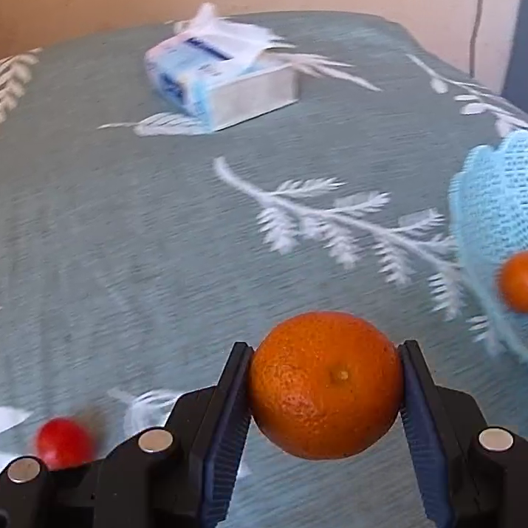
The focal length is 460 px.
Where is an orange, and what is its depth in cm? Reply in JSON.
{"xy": [323, 375], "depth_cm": 9.8}
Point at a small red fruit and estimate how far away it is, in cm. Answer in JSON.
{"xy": [61, 441], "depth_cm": 15.8}
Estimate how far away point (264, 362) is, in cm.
10.4
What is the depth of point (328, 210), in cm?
30.7
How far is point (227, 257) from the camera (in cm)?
27.1
